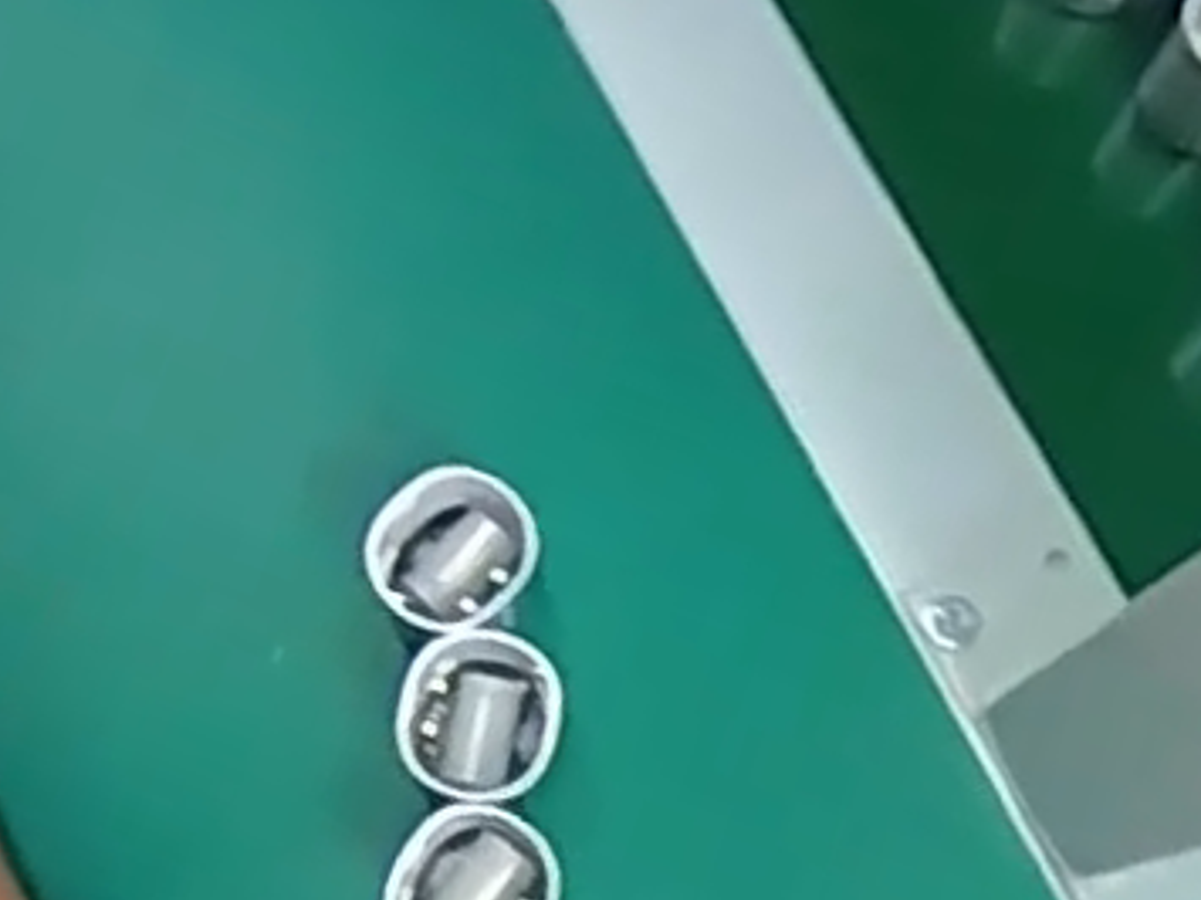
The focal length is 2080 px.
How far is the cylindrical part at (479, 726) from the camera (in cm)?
39.1
